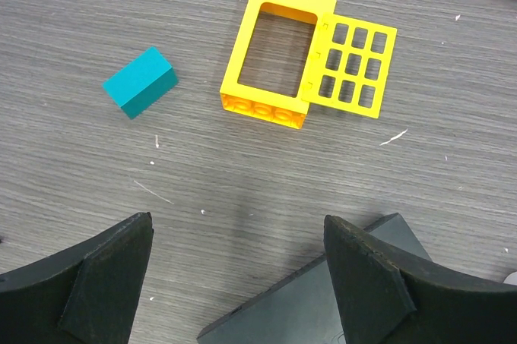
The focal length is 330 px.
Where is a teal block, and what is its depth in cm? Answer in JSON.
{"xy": [142, 81], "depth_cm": 24.3}
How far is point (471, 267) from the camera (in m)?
0.23
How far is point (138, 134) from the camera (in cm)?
26.1
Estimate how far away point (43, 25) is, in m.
0.28
